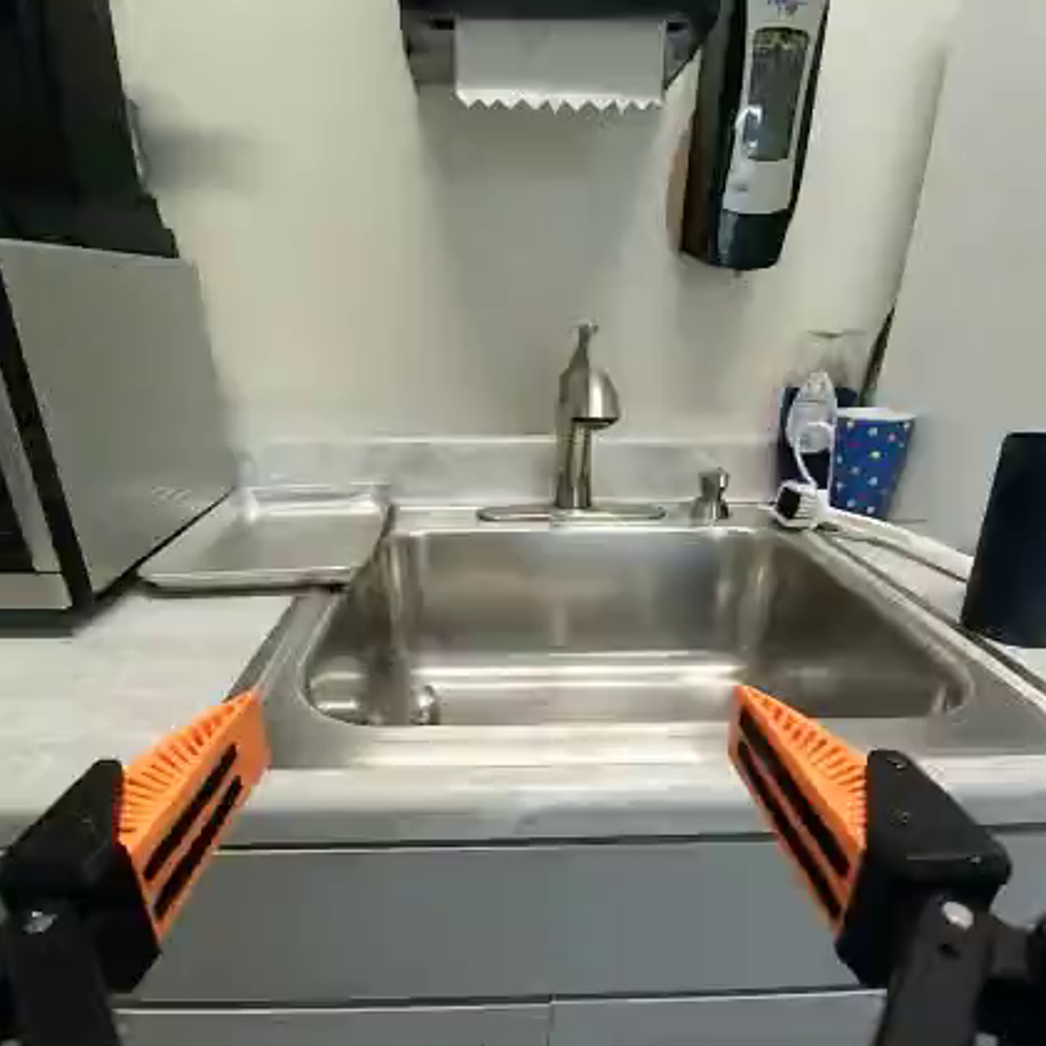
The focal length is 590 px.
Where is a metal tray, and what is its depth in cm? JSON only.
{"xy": [267, 535], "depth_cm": 77.3}
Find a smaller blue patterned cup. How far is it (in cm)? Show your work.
Location: (870, 433)
Edges: (857, 513), (878, 409)
Apparent span = sqrt((878 - 857)**2 + (513 - 409)**2) = 106 px
True span ~ 13.0 cm
Distance = focal length * true span / apparent span = 590 * 13.0 / 106 = 72.4 cm
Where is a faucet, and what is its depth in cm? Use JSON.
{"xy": [587, 398], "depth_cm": 58.6}
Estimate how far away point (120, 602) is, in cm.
59.5
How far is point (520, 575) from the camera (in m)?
0.80
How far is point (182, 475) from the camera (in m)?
0.71
